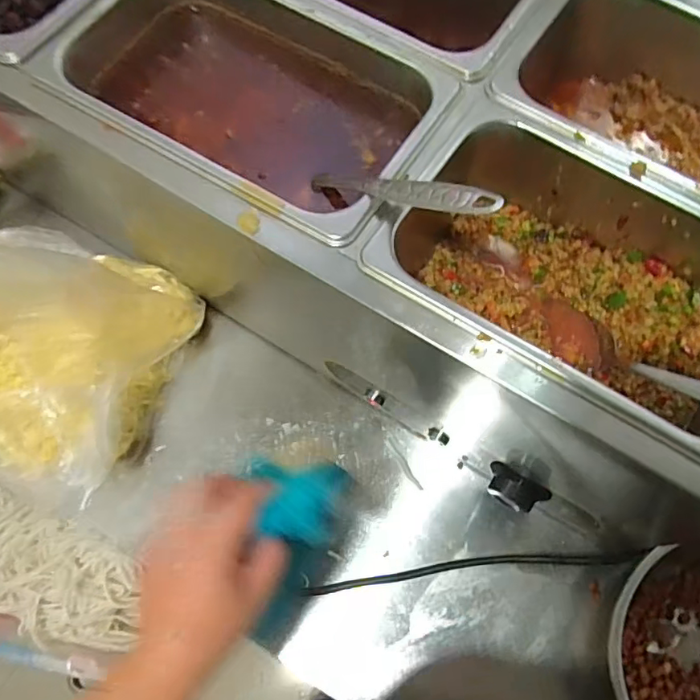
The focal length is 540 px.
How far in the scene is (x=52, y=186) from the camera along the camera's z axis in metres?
0.66

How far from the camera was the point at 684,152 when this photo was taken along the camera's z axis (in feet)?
1.44

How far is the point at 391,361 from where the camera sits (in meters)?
0.54

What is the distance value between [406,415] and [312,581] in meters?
0.18

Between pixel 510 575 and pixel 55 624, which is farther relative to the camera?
pixel 55 624

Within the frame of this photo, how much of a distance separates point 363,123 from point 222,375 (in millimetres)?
285

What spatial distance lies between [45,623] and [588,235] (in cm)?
87.4

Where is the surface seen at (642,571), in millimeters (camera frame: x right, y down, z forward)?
(233, 176, 384)

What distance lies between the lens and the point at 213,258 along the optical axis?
569 mm

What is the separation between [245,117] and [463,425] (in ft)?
1.02

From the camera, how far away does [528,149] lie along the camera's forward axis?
0.38 metres

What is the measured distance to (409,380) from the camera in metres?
0.53

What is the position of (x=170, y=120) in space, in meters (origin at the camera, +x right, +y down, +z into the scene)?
(-0.125, -0.162, 0.443)

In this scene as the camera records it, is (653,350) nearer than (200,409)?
Yes

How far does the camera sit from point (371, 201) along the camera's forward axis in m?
0.36

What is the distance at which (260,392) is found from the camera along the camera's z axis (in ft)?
1.88

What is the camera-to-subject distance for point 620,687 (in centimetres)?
35.0

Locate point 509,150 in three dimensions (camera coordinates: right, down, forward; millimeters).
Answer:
(113, -136, 386)

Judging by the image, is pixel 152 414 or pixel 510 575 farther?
pixel 152 414

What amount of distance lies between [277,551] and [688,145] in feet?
1.49

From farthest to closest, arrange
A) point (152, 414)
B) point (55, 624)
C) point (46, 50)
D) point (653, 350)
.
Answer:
point (55, 624) > point (152, 414) > point (46, 50) > point (653, 350)

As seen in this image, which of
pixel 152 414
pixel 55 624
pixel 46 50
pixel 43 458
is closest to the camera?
pixel 46 50

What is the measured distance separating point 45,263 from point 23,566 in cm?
59.5
